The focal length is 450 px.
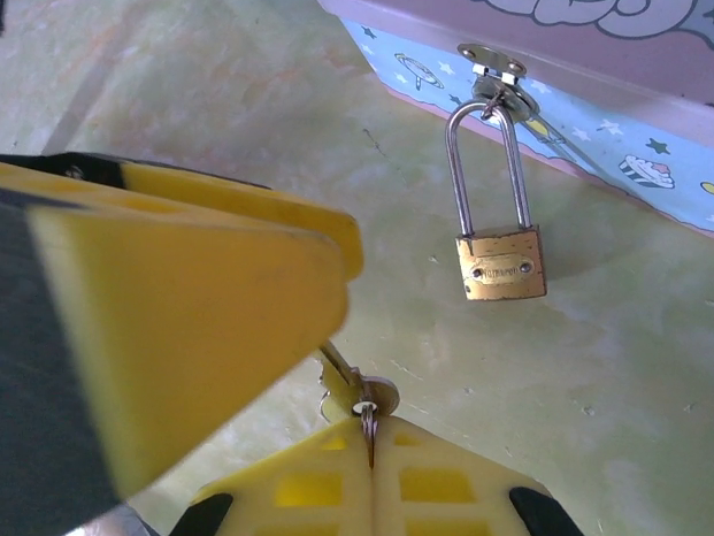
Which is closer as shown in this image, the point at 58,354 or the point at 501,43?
the point at 58,354

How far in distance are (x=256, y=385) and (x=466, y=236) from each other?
0.408 ft

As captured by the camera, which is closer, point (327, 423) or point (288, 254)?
point (288, 254)

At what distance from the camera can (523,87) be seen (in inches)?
5.49

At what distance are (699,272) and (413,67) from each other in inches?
5.03

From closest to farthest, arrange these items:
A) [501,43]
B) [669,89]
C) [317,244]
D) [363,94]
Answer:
1. [317,244]
2. [669,89]
3. [501,43]
4. [363,94]

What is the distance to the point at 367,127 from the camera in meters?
0.227

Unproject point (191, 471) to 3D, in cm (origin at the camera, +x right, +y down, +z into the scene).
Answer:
(-8.4, 10.3, 22.6)

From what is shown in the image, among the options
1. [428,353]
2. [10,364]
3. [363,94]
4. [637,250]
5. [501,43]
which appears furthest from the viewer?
[363,94]

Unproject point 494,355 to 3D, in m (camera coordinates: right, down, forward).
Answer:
(0.054, 0.034, 0.174)

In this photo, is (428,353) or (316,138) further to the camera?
(316,138)

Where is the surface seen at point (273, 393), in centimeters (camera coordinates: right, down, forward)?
(-4.0, 6.0, 21.5)

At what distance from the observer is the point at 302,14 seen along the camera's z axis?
0.269 metres

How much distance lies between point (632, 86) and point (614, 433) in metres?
0.112

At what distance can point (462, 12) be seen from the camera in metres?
0.129

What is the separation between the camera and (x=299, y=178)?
239mm

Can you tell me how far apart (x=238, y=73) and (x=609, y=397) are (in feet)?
0.879

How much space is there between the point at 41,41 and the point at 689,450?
56.4cm

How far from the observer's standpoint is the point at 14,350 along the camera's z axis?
4.7 cm

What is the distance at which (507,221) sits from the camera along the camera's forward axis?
0.603ft

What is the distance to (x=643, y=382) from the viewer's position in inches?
5.90

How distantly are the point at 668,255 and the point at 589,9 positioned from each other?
3.56 inches

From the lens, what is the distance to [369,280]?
206mm
